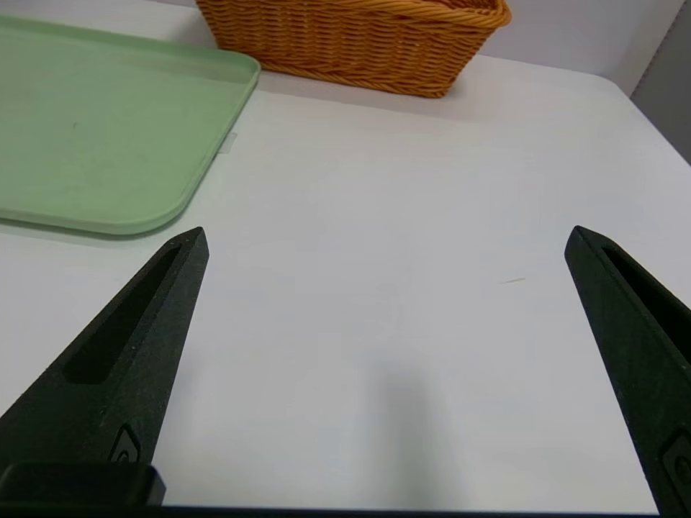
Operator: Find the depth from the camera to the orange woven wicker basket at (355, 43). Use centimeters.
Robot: Looks like 41.2 centimeters.
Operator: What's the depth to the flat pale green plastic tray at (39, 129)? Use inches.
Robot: The camera is 12.6 inches from the flat pale green plastic tray at (39, 129).
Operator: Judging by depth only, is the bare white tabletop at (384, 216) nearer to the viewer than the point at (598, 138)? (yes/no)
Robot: Yes
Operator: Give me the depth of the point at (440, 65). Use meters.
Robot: About 0.420 meters.
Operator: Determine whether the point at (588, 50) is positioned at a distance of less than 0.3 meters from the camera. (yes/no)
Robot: No
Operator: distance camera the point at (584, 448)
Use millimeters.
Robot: It's 202 millimeters away.
